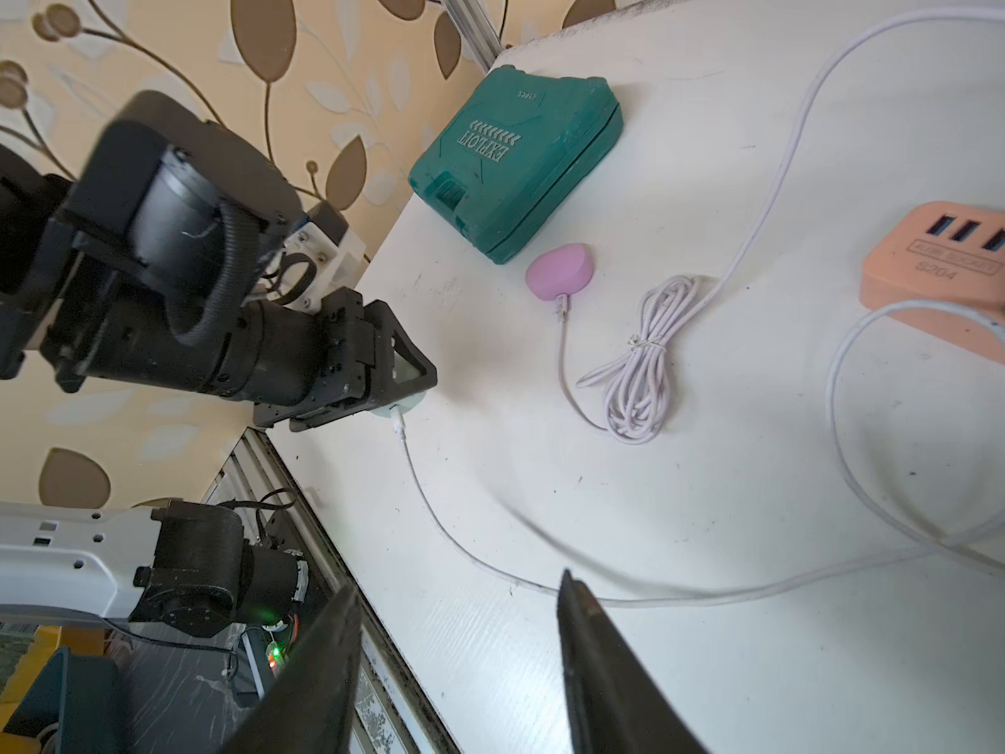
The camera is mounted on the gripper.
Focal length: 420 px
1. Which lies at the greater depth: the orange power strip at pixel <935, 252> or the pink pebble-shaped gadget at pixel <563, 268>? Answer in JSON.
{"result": "pink pebble-shaped gadget"}
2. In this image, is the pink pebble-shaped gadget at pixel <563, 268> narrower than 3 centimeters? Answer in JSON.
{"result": false}
